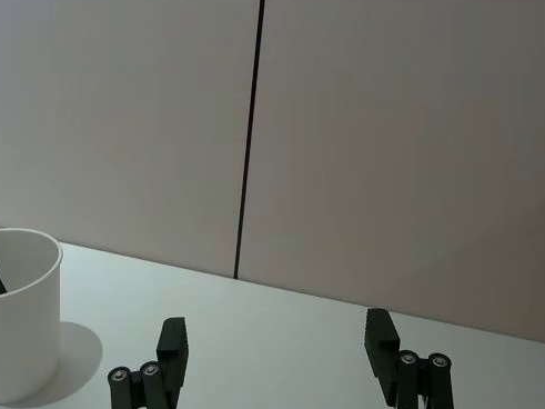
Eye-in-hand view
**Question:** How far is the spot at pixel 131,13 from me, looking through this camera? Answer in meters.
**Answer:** Measured from the camera, the spot at pixel 131,13 is 0.397 meters away.

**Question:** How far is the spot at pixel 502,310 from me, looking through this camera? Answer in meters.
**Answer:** Measured from the camera, the spot at pixel 502,310 is 0.466 meters away.

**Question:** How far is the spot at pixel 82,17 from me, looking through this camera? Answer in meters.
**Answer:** Measured from the camera, the spot at pixel 82,17 is 0.405 meters away.

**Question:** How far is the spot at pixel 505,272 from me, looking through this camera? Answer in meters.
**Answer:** Measured from the camera, the spot at pixel 505,272 is 0.445 meters away.

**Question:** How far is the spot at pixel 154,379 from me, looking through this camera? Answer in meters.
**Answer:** Measured from the camera, the spot at pixel 154,379 is 0.147 meters away.

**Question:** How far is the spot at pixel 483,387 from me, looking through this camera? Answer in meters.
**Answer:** Measured from the camera, the spot at pixel 483,387 is 0.440 meters away.

